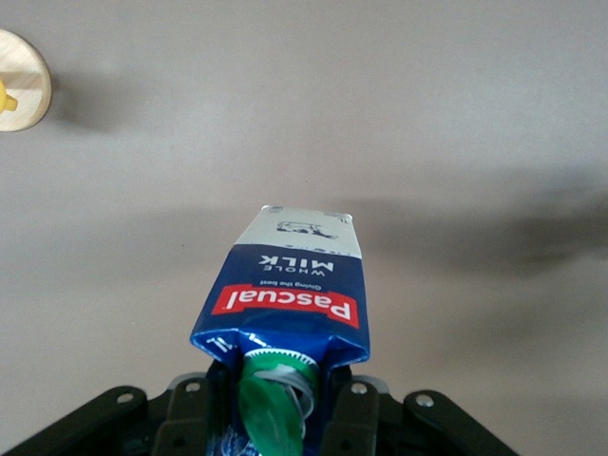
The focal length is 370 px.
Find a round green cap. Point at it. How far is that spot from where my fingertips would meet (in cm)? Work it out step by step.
Where the fingertips would meet: at (283, 371), depth ≈ 16.4 cm
Round green cap: at (271, 418), depth ≈ 12.1 cm
Ahead = object depth − fingertip depth = 12.1 − 16.4 = -4.3 cm
Right of the fingertips ≈ -0.2 cm
Down from the fingertips ≈ 0.0 cm
Straight-line distance = √(ahead² + right² + down²) = √((-4.3)² + (-0.2)² + 0.0²) = 4.3 cm
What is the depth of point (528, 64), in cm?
49.0
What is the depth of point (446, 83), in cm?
49.7
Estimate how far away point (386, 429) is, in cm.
10.6
